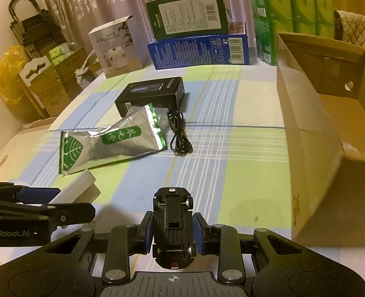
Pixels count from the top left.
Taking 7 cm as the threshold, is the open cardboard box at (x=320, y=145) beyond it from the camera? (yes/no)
Yes.

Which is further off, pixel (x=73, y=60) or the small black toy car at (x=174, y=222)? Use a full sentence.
Of pixel (x=73, y=60) and the small black toy car at (x=174, y=222), the camera is farther from pixel (x=73, y=60).

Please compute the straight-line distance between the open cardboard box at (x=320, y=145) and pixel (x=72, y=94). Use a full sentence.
The open cardboard box at (x=320, y=145) and pixel (x=72, y=94) are 132.9 cm apart.

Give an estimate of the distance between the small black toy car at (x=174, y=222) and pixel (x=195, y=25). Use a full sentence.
Measured in 3D, the distance from the small black toy car at (x=174, y=222) to pixel (x=195, y=25) is 49.7 cm.

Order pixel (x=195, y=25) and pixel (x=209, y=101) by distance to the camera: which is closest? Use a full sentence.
Of the two, pixel (x=195, y=25) and pixel (x=209, y=101), the one nearest the camera is pixel (x=209, y=101).

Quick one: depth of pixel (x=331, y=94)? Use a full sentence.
Pixel (x=331, y=94) sits 33.7 cm from the camera.

